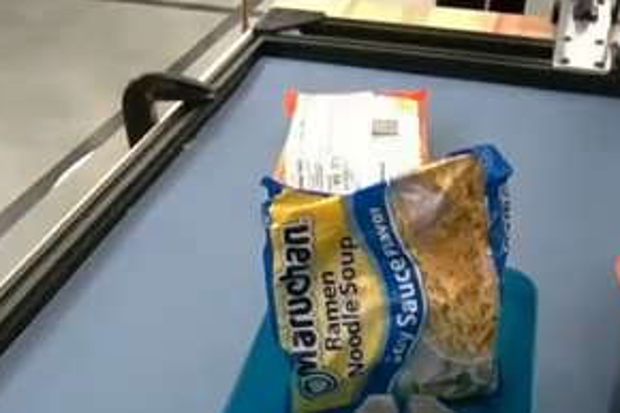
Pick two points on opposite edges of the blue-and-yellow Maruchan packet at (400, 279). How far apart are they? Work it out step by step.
Actual size ≈ 11.4 cm
Endpoints: (267, 294), (503, 268)
Size in pixels = √((503 - 267)² + (294 - 268)²) = 237 px
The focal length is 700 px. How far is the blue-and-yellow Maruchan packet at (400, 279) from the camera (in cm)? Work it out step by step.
Depth = focal length × actual size / size in pixels = 700 × 11.4 / 237 = 33.7 cm
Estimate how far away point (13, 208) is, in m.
2.004
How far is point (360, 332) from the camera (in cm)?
32.6
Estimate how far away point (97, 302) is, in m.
0.431
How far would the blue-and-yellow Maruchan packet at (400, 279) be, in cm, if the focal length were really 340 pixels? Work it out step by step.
Depth = focal length × actual size / size in pixels = 340 × 11.4 / 237 = 16.4 cm
